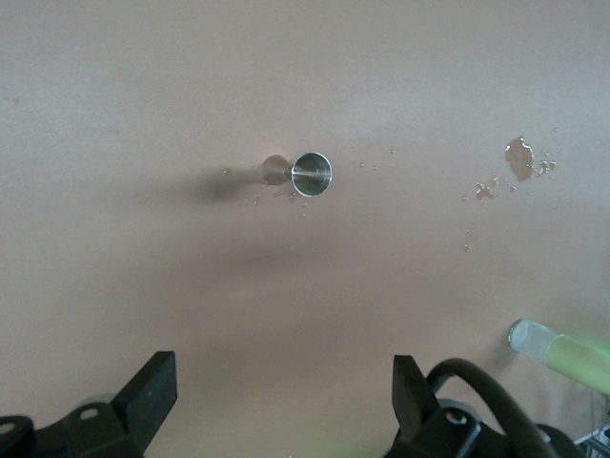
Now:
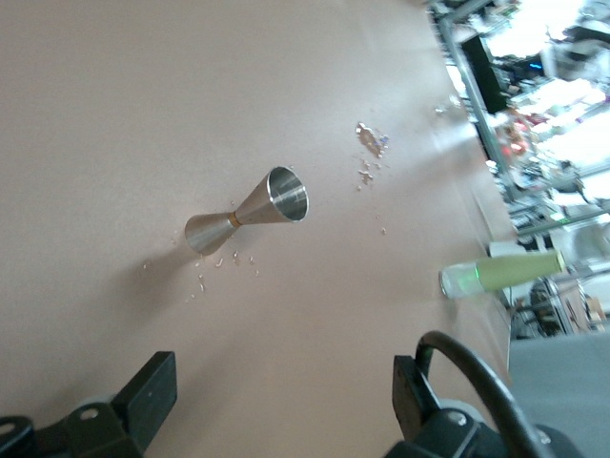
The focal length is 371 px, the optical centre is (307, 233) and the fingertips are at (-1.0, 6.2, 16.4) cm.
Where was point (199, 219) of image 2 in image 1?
[274, 159]
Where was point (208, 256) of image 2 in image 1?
[271, 185]
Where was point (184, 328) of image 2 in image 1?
[227, 221]
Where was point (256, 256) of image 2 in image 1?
[310, 203]
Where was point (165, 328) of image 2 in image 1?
[216, 214]
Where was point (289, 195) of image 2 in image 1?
[317, 175]
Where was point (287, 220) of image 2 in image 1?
[299, 192]
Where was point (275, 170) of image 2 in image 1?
[312, 155]
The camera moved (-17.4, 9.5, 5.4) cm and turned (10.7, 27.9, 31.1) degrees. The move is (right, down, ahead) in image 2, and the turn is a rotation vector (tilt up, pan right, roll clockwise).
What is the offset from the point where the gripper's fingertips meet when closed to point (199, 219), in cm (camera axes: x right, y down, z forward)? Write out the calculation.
Same point in image 1: (274, 159)
Lens distortion: small
Corrected for the turn = (274, 159) rotated by (-10.7, -27.9, -31.1) degrees = (55, 307)
Parallax in x = 55 - 199 = -144 px
Pixels from centre = 55 - 307 = -252 px
Depth = (focal length × move right - pixels from centre × move ahead) / parallax = (371 × (-17.4) - (-252) × 5.4) / (-144) = (-6455.4 - (-1360.8)) / (-144) = -5094.6 / (-144) = 35.4 cm
Right of the camera = (x - centre x) × depth / focal length = (199 - 307) × 35.4 / 371 = -10.3 cm
Down from the camera = (y - centre y) × depth / focal length = (219 - 233) × 35.4 / 371 = -1.3 cm
From the fingertips = (right, down, depth) - fingertips = (-10.3, -1.3, 35.4) - (-1.0, 6.2, 16.4) = (-9.3, -7.5, 19.0) cm
Between the fingers? no
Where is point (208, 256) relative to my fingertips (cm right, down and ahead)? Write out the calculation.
Same point in image 1: (271, 185)
Lens distortion: small
Corrected for the turn = (271, 185) rotated by (-10.7, -27.9, -31.1) degrees = (67, 336)
Parallax in x = 67 - 208 = -141 px
Pixels from centre = 67 - 307 = -240 px
Depth = (focal length × move right - pixels from centre × move ahead) / parallax = (371 × (-17.4) - (-240) × 5.4) / (-141) = (-6455.4 - (-1296)) / (-141) = -5159.4 / (-141) = 36.6 cm
Right of the camera = (x - centre x) × depth / focal length = (208 - 307) × 36.6 / 371 = -9.8 cm
Down from the camera = (y - centre y) × depth / focal length = (256 - 233) × 36.6 / 371 = 2.3 cm
From the fingertips = (right, down, depth) - fingertips = (-9.8, 2.3, 36.6) - (-1.0, 6.2, 16.4) = (-8.8, -3.9, 20.2) cm
Between the fingers? no
